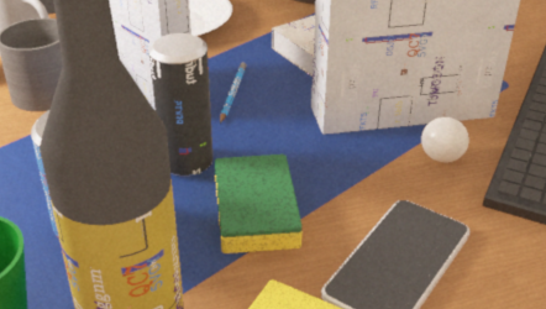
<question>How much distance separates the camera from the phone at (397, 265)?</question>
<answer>583mm.</answer>
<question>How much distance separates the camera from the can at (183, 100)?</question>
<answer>629mm.</answer>
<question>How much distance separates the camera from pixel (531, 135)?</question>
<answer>718mm.</answer>
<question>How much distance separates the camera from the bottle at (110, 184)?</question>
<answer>391mm.</answer>
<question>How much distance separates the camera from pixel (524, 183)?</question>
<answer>661mm.</answer>
